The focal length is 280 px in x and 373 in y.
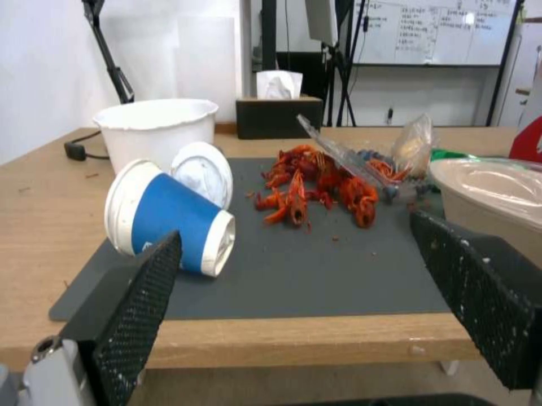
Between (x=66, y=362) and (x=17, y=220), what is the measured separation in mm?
485

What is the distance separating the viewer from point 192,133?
0.478 meters

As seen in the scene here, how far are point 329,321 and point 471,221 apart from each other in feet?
0.668

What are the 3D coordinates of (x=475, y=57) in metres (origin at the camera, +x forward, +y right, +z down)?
(2.479, 1.875, -1.020)

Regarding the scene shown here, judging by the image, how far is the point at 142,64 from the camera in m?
0.768

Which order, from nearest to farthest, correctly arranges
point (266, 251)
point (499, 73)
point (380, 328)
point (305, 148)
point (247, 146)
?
point (380, 328) < point (266, 251) < point (305, 148) < point (247, 146) < point (499, 73)

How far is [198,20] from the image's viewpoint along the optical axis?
710mm

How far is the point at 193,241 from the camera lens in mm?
290

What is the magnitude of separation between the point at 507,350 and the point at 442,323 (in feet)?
0.730

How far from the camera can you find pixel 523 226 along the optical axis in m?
0.276

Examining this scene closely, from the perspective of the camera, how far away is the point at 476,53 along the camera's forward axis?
2467 millimetres

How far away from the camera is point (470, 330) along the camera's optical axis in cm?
8.4

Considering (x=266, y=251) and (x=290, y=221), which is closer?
(x=266, y=251)

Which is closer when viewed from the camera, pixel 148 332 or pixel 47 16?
pixel 148 332

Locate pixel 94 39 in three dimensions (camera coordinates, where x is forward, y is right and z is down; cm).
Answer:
(74.1, -48.1, -34.1)

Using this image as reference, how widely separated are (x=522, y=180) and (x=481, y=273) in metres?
0.406

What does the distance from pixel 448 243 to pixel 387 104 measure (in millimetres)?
3010

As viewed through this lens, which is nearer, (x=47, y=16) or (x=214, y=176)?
(x=214, y=176)

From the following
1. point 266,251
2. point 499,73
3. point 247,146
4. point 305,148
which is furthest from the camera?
point 499,73

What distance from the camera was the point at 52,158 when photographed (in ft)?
2.013

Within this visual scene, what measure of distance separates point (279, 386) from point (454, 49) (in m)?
2.649

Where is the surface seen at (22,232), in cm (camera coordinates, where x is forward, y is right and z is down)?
(38.5, -35.2, 2.8)

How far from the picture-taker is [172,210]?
0.296m
